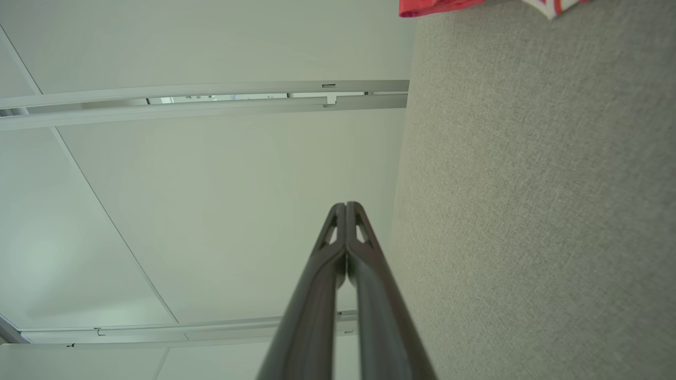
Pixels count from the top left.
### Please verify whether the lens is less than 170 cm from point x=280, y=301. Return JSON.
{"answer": true}

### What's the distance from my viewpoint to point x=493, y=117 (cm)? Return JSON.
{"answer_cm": 19.8}

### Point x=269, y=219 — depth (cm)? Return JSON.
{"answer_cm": 90.4}

